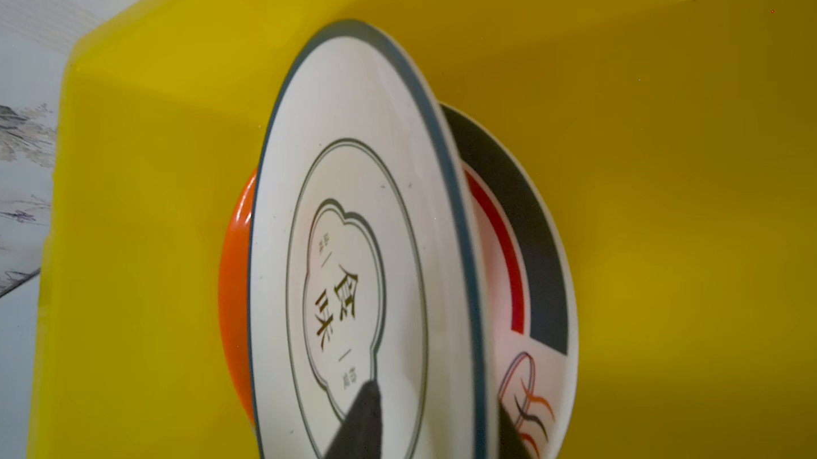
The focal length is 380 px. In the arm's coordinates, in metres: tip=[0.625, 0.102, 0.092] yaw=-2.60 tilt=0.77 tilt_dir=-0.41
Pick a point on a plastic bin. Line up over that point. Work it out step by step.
Plastic bin: pixel (688, 19)
Spot straight below the gripper: (415, 401)
Gap right in the image ~ 0.072 m
Gap up in the image ~ 0.110 m
Image right, in the arm's axes = (cos(yaw), sin(yaw)) = (cos(-2.60), sin(-2.60)) = (-0.857, -0.516)
Image up, in the arm's axes = (-sin(yaw), cos(yaw)) = (0.516, -0.857)
Move = gap right * image right + gap up * image up = 0.072 * (-0.857, -0.516) + 0.110 * (0.516, -0.857) = (-0.005, -0.131) m
Goal = tip + move = (0.625, 0.102) + (-0.005, -0.131) = (0.620, -0.029) m
Length of the move = sqrt((-0.005)**2 + (-0.131)**2) = 0.131 m
Lined up to begin with (within 0.02 m)? 0.131 >= 0.02, so no
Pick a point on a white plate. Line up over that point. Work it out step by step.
White plate: pixel (365, 244)
Spot straight below the gripper: (415, 401)
Gap right in the image ~ -0.028 m
Gap up in the image ~ 0.035 m
Image right, in the arm's axes = (cos(yaw), sin(yaw)) = (cos(-2.60), sin(-2.60)) = (-0.857, -0.516)
Image up, in the arm's axes = (-sin(yaw), cos(yaw)) = (0.516, -0.857)
Move = gap right * image right + gap up * image up = -0.028 * (-0.857, -0.516) + 0.035 * (0.516, -0.857) = (0.042, -0.016) m
Goal = tip + move = (0.625, 0.102) + (0.042, -0.016) = (0.667, 0.086) m
Length of the move = sqrt(0.042**2 + (-0.016)**2) = 0.045 m
Lined up to begin with (within 0.02 m)? 0.045 >= 0.02, so no
